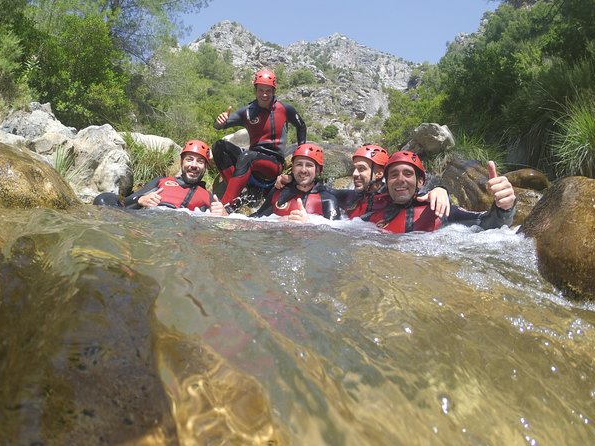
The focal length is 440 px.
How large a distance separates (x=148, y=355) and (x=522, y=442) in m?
1.21

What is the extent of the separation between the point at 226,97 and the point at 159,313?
234 feet

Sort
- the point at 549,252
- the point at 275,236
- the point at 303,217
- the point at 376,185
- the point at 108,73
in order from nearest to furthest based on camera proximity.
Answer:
the point at 549,252, the point at 275,236, the point at 303,217, the point at 376,185, the point at 108,73

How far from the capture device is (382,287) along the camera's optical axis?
2.37 meters

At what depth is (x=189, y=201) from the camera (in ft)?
20.5

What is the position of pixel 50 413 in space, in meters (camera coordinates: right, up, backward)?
(-0.57, -0.44, -1.01)

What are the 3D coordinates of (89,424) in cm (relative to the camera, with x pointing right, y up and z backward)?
(-49, -47, -102)

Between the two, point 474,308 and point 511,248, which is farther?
point 511,248

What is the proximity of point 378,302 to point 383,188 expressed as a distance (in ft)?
12.9

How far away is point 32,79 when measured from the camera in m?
13.0

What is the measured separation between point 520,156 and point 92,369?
11414mm

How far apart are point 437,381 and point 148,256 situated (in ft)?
4.77

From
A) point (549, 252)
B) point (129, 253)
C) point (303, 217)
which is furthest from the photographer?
point (303, 217)

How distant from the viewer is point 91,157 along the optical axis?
29.2 feet

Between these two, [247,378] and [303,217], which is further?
[303,217]

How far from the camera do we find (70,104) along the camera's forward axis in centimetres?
1332

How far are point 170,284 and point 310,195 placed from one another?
14.0 feet

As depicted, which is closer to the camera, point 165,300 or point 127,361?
point 127,361

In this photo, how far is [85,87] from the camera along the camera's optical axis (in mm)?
14117

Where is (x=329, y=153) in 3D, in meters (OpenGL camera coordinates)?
(0.84, 1.83, -11.52)

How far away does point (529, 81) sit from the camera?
1144 centimetres

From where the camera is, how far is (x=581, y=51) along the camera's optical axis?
10.3 meters

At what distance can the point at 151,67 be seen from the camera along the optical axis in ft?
60.6
